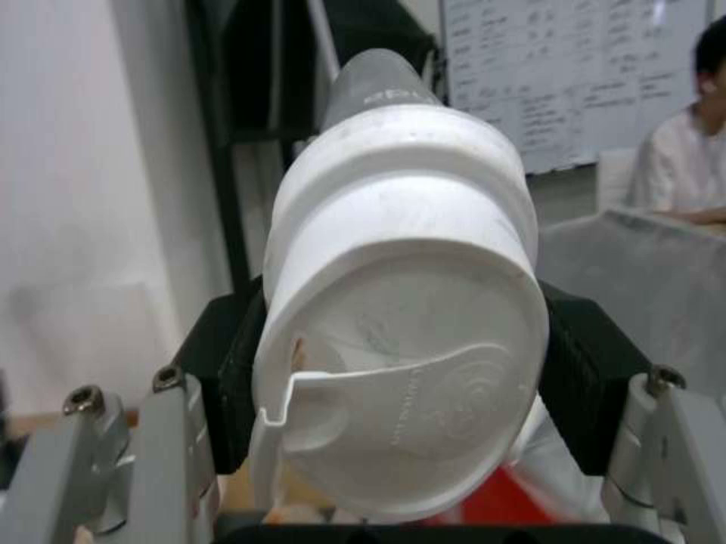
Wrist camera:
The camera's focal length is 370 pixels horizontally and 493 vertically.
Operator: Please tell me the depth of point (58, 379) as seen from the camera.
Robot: Roughly 81.7 centimeters from the viewpoint.
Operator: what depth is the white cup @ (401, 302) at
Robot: Depth: 8.3 centimeters.
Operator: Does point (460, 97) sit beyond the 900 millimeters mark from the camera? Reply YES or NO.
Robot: YES
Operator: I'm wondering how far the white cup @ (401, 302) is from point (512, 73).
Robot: That's roughly 237.1 centimeters.
